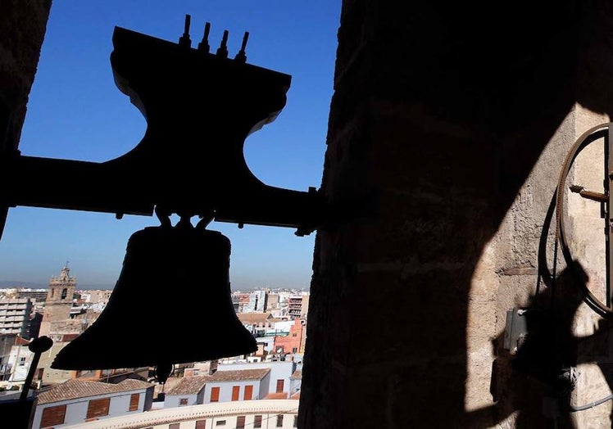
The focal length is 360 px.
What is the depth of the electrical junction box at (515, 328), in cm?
97.2
